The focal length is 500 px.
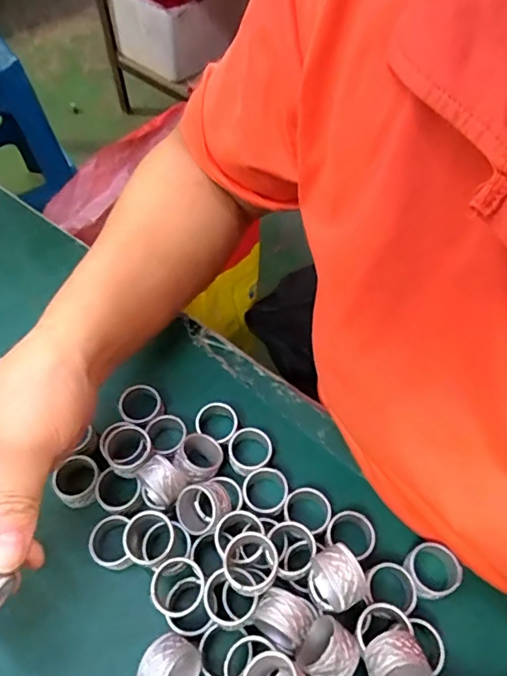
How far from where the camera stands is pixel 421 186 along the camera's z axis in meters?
0.187

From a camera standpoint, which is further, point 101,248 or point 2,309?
point 2,309

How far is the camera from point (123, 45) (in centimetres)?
127.0

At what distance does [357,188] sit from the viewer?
217 mm

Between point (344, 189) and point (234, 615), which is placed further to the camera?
point (234, 615)

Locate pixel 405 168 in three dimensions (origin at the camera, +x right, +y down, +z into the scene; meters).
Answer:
(0.058, -0.065, 0.191)

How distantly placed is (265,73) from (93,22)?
1822mm

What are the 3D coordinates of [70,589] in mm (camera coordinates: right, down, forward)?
(-105, 145, 286)

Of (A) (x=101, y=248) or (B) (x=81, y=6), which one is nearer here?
(A) (x=101, y=248)

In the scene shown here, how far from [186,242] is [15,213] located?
226 mm

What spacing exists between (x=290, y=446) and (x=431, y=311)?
6.15 inches

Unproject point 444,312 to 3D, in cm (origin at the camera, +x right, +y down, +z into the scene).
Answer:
(7.8, -1.0, 20.4)

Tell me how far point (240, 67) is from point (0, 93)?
39.26 inches

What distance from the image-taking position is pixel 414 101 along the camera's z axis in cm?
17.9

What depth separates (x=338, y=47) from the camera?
199mm

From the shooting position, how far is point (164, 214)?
0.302m

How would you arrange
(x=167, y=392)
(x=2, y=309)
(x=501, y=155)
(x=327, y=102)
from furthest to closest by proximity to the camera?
(x=2, y=309) > (x=167, y=392) > (x=327, y=102) > (x=501, y=155)

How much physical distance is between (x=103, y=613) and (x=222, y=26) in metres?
1.465

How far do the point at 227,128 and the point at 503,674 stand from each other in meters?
0.330

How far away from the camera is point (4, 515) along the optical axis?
0.704 ft

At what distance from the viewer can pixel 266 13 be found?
0.226 m

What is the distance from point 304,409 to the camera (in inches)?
13.64

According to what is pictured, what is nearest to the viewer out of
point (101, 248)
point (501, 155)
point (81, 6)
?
point (501, 155)
